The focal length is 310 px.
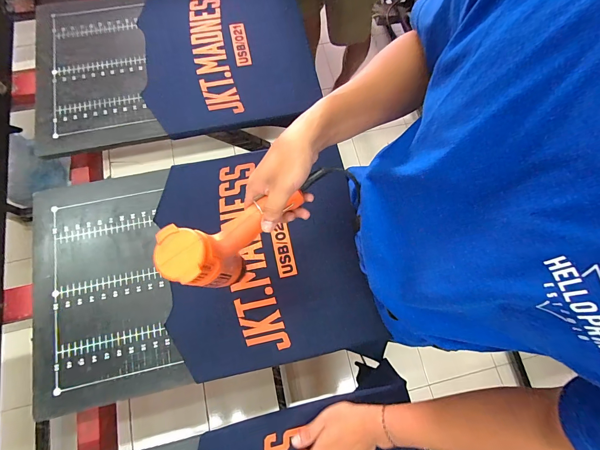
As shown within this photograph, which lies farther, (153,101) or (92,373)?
(153,101)

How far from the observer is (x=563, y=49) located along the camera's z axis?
0.192 meters

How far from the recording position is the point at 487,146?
0.242 metres

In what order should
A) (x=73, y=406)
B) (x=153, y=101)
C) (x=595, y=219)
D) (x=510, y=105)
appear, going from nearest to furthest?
(x=595, y=219)
(x=510, y=105)
(x=73, y=406)
(x=153, y=101)

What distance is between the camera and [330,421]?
46.8cm

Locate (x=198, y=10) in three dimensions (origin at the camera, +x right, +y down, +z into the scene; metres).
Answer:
(-0.249, -0.522, 0.749)

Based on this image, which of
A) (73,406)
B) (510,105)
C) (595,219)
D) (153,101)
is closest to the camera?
(595,219)

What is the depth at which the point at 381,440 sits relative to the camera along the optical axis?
1.480 ft

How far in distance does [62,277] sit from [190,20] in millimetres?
634

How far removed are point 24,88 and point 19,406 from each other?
4.445ft

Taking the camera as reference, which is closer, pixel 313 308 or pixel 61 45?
pixel 313 308

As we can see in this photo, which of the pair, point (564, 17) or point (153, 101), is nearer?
point (564, 17)

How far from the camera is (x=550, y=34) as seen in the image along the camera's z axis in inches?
7.87

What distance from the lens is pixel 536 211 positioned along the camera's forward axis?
215 millimetres

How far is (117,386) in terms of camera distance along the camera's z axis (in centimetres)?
50.6

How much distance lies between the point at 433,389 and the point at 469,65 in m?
0.513

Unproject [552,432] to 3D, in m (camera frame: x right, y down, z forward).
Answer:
(0.271, 0.223, 0.330)

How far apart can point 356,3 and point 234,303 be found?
1.135 metres

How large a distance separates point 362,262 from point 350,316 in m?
0.108

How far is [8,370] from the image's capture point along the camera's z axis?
1.300m

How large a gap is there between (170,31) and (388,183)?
2.184 ft

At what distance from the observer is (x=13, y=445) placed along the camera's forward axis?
124.4 cm

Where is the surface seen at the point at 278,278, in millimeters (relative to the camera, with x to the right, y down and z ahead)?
(-40, 99, 564)
